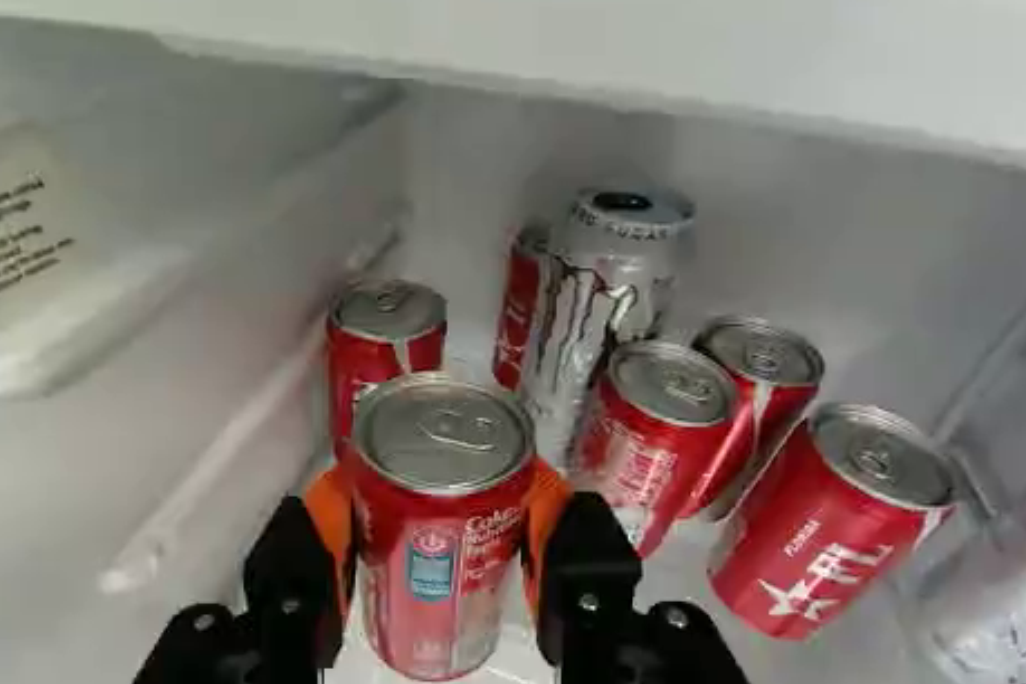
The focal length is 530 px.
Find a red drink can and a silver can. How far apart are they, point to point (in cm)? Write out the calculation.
Red drink can: pixel (385, 325), depth: about 24.3 cm
Silver can: pixel (620, 247), depth: about 22.4 cm
Gap across the image: about 10.5 cm
Depth gap = 24.3 - 22.4 = 1.9 cm
Straight-line distance = sqrt(gap across the image^2 + depth gap^2) = sqrt(10.5^2 + 1.9^2) = 10.7 cm
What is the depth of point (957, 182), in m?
0.271
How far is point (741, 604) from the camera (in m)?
0.242
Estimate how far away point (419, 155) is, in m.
0.335
